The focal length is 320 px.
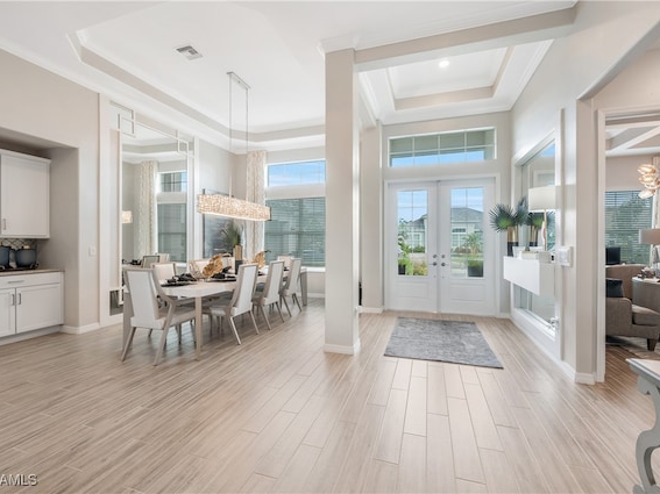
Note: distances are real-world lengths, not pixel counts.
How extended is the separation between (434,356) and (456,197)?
122 inches

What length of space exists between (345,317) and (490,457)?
198 cm

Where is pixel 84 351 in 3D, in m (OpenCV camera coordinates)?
(-2.81, 1.20, 3.61)

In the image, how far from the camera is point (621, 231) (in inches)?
246

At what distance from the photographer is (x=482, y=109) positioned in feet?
17.1

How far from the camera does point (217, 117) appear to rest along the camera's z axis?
21.7 ft

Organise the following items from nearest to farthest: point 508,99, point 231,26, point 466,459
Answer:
point 466,459, point 231,26, point 508,99

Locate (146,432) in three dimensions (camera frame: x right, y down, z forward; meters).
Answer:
(-1.21, 1.22, 2.07)

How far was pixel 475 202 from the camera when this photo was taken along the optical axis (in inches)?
214

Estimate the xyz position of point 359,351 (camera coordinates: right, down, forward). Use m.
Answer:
(0.34, 1.21, 3.65)

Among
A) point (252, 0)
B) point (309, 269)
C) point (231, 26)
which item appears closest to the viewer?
point (252, 0)

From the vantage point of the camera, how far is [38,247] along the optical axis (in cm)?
456

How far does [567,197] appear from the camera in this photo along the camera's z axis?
9.99ft

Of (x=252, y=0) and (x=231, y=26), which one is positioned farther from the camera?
(x=231, y=26)

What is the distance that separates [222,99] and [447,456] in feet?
20.2

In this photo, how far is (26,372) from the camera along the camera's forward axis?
303cm

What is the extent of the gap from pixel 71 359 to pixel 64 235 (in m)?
1.95

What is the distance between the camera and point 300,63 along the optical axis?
4.03 m

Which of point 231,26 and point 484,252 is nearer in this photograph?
point 231,26

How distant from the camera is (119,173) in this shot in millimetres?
4997

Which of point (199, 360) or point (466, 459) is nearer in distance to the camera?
point (466, 459)

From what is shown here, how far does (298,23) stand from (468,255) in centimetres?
425

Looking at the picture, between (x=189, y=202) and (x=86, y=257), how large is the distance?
2.41 meters
